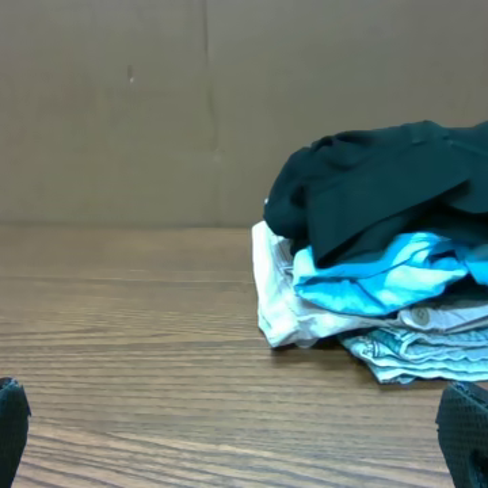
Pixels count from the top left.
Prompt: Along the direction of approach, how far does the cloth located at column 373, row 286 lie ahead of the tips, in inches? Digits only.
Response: 8.7

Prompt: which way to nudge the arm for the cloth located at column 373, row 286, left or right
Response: right

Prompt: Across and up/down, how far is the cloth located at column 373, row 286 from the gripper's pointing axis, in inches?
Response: 4.2 to the right, then 3.9 down

